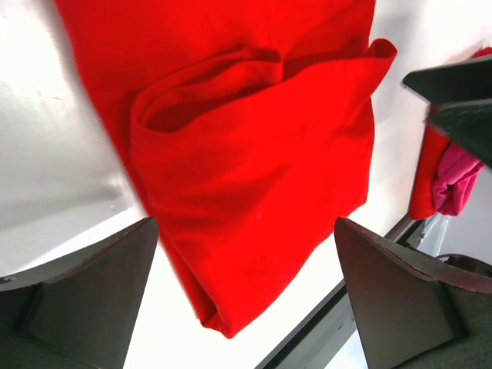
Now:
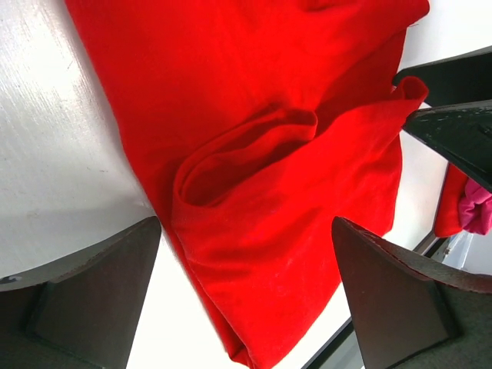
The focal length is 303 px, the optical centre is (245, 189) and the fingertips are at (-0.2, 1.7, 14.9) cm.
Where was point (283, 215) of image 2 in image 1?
[251, 165]
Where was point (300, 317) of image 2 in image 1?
[272, 280]
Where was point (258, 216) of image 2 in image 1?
[224, 161]
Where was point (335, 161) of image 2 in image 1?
[306, 115]
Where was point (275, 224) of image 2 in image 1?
[243, 174]
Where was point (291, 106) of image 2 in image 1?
[258, 46]
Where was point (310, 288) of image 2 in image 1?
[282, 250]
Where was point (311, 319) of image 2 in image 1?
[284, 282]
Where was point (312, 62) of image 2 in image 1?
[281, 9]
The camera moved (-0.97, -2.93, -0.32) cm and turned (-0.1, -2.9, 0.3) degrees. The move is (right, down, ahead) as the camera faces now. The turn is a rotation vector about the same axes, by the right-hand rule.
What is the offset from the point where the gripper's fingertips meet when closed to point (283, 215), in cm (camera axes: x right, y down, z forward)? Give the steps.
Match in image 1: (251, 165)
Lens distortion: small
Without the rotation = (251, 165) rotated by (0.1, 2.9, -0.3) degrees = (266, 164)
Disparity in y = 164 - 215 = -51 px
Pixels from centre = 164 - 189 = -25 px
Depth = (focal length · move down - pixels from centre · move ahead) / disparity = (303 · (-2.93) - (-25) · (-0.32)) / (-51) = (-887.79 - 8) / (-51) = -895.79 / (-51) = 17.6 cm
Right of the camera = (x - centre x) · depth / focal length = (283 - 245) · 17.6 / 303 = 2.2 cm
Down from the camera = (y - centre y) · depth / focal length = (215 - 189) · 17.6 / 303 = 1.5 cm
Offset = (right, down, depth) - fingertips = (2.2, 1.5, 17.6) - (-0.2, 1.7, 14.9) = (2.4, -0.2, 2.7) cm
Between the fingers? no
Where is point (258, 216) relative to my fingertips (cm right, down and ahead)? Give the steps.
Match in image 1: (224, 161)
Lens distortion: small
Without the rotation = (224, 161) rotated by (0.1, 2.9, -0.3) degrees = (239, 161)
Disparity in y = 161 - 216 = -55 px
Pixels from centre = 161 - 189 = -28 px
Depth = (focal length · move down - pixels from centre · move ahead) / disparity = (303 · (-2.93) - (-28) · (-0.32)) / (-55) = (-887.79 - 8.96) / (-55) = -896.75 / (-55) = 16.3 cm
Right of the camera = (x - centre x) · depth / focal length = (258 - 245) · 16.3 / 303 = 0.7 cm
Down from the camera = (y - centre y) · depth / focal length = (216 - 189) · 16.3 / 303 = 1.5 cm
Offset = (right, down, depth) - fingertips = (0.7, 1.5, 16.3) - (-0.2, 1.7, 14.9) = (0.9, -0.2, 1.4) cm
Between the fingers? maybe
